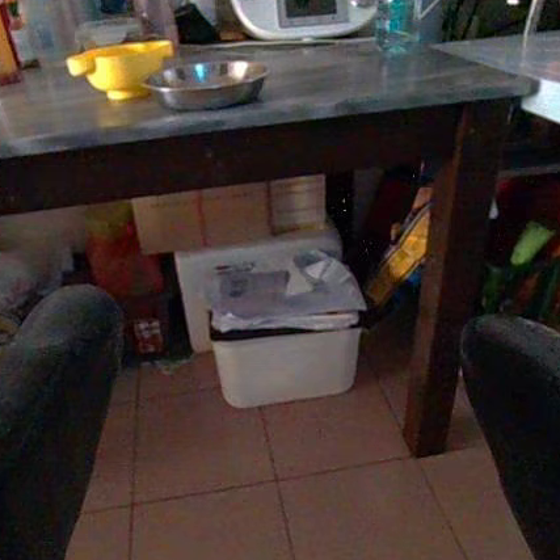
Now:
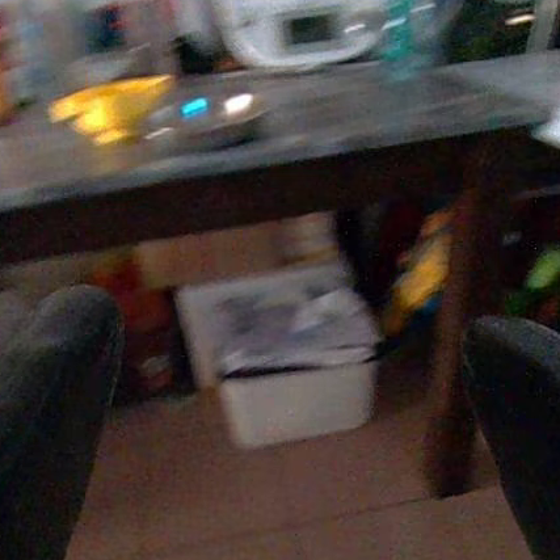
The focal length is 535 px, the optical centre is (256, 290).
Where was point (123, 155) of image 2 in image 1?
[125, 112]
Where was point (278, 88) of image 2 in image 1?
[278, 57]
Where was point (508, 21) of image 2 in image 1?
[501, 1]
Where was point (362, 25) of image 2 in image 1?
[359, 1]
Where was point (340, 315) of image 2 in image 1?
[329, 283]
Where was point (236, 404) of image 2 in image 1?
[228, 365]
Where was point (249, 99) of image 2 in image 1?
[250, 63]
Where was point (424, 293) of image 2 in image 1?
[411, 264]
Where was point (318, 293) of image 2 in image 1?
[308, 262]
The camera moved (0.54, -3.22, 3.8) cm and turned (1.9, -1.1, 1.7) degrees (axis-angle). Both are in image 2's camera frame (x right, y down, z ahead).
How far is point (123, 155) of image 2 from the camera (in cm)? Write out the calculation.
Match in image 1: (125, 112)
Lens distortion: small
With the camera's turn undone = (125, 112) rotated by (-1.9, 1.1, -1.7) degrees = (132, 136)
Disparity in y = 136 − 155 = -19 px
Pixels from centre = 136 − 290 = -154 px
Depth = (focal length × move down − pixels from centre × move ahead) / disparity = (535 × (-3.22) − (-154) × 3.8) / (-19) = (-1722.7 − (-585.2)) / (-19) = -1137.5 / (-19) = 59.9 cm
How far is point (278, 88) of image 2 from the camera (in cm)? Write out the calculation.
Match in image 1: (278, 57)
Lens distortion: small
With the camera's turn undone = (278, 57) rotated by (-1.9, 1.1, -1.7) degrees = (281, 77)
Disparity in y = 77 − 88 = -11 px
Pixels from centre = 77 − 290 = -213 px
Depth = (focal length × move down − pixels from centre × move ahead) / disparity = (535 × (-3.22) − (-213) × 3.8) / (-11) = (-1722.7 − (-809.4)) / (-11) = -913.3 / (-11) = 83.0 cm
